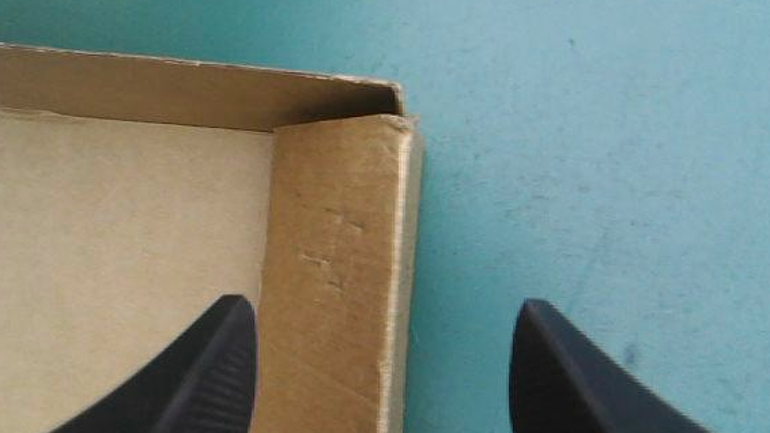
Query: The gripper must shift which way to line up with the box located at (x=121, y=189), left or right?
Result: left
Query: 10 centimeters forward along the gripper axis — would that still leave it short of the box? (Y/N)
Result: Y
